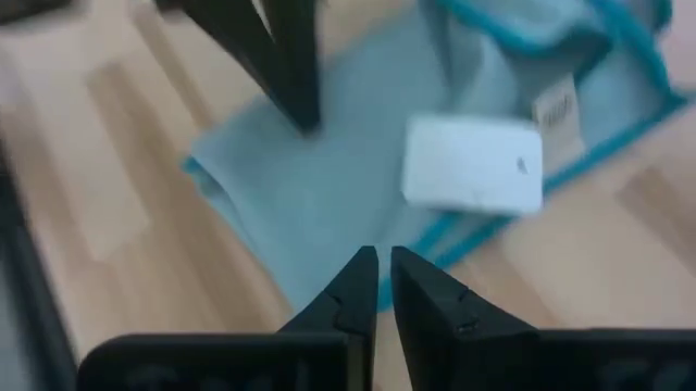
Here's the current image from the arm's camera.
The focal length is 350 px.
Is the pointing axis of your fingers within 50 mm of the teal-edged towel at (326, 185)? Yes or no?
Yes.
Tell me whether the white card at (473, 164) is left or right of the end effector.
Right.
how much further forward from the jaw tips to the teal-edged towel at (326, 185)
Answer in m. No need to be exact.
0.06 m.
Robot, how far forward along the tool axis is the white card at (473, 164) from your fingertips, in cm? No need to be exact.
3 cm.
